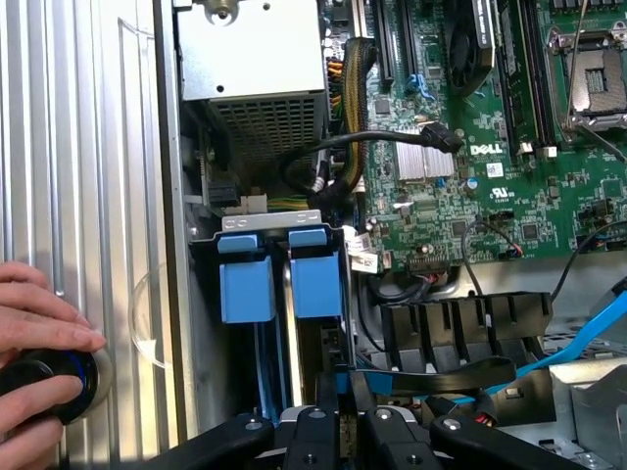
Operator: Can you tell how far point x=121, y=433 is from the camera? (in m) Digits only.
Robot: 0.316
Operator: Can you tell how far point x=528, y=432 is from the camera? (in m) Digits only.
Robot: 0.222
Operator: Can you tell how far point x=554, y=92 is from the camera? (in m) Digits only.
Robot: 0.321
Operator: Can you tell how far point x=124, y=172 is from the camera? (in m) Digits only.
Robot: 0.338
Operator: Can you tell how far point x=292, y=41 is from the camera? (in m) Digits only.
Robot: 0.170
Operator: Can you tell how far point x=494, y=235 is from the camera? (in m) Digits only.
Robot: 0.313
